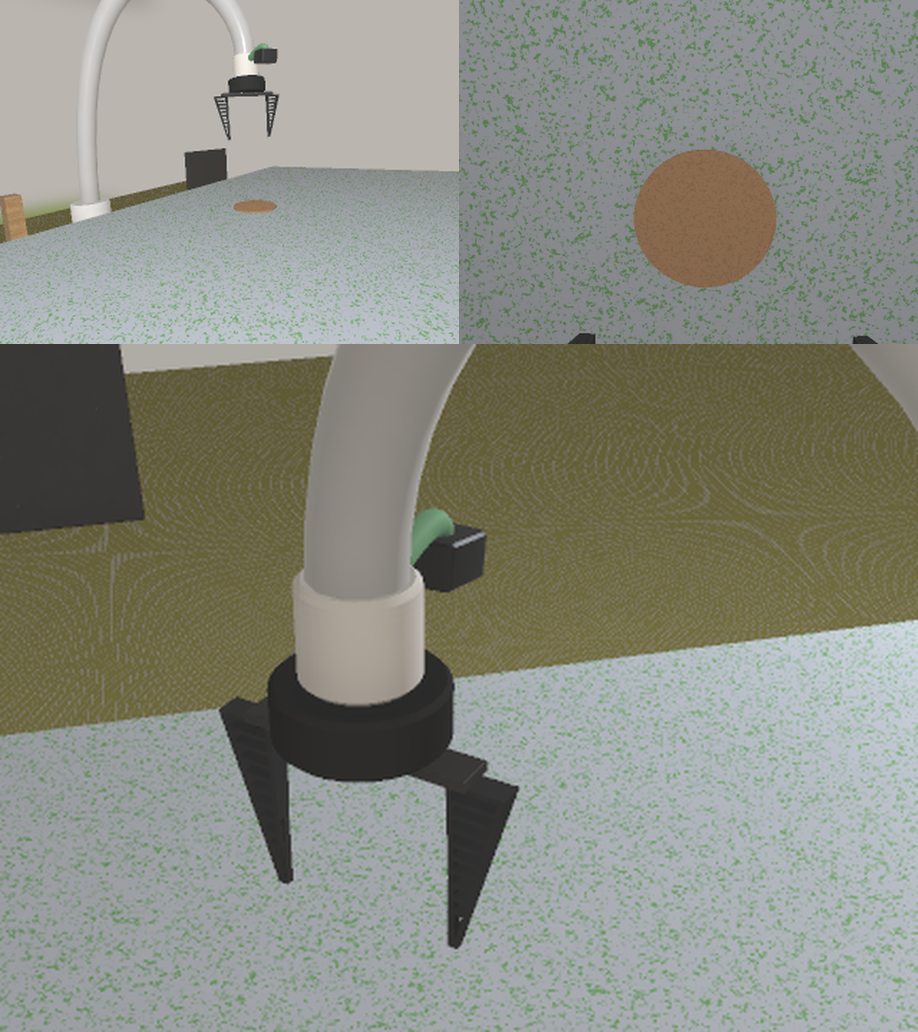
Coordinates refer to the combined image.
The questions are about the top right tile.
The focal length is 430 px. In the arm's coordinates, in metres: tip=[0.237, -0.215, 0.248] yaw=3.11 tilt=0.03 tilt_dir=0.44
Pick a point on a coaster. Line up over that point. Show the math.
Coaster: pixel (705, 217)
Spot straight below the gripper: (718, 215)
Offset right in the image: about -0.009 m
Offset up in the image: about -0.002 m
Image right, in the arm's axes = (cos(yaw), sin(yaw)) = (cos(3.11), sin(3.11)) = (-1.000, 0.032)
Image up, in the arm's axes = (-sin(yaw), cos(yaw)) = (-0.032, -1.000)
Move = offset right * image right + offset up * image up = -0.009 * (-1.000, 0.032) + (-0.002) * (-0.032, -1.000) = (0.009, 0.002) m
Target = tip + move = (0.237, -0.215) + (0.009, 0.002) = (0.246, -0.213) m
Distance to move = sqrt(0.009^2 + 0.002^2) = 0.009 m
Lined up to begin with (within 0.02 m)? 0.009 < 0.02, so yes
